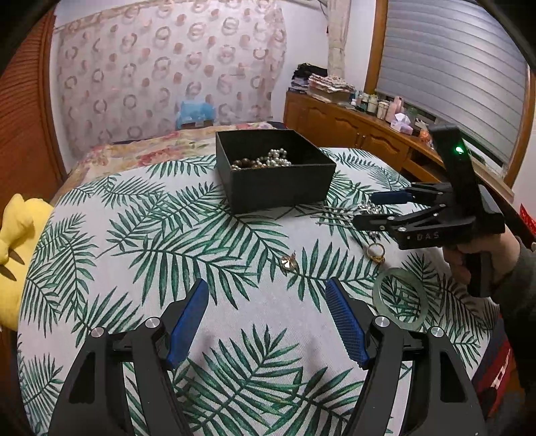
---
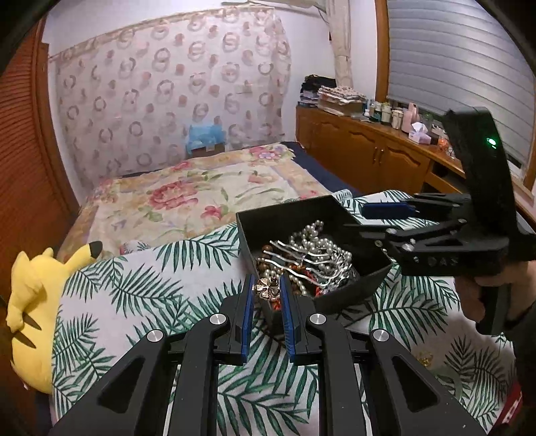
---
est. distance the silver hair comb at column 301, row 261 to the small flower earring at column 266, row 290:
6 centimetres.
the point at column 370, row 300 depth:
20 centimetres.
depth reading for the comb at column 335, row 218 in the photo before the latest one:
25 centimetres.
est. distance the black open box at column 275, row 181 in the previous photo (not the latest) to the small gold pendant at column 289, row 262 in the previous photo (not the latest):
9 centimetres.
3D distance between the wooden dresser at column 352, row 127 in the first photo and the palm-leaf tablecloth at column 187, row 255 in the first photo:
155 centimetres.
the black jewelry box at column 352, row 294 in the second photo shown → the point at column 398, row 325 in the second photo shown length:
8 centimetres.
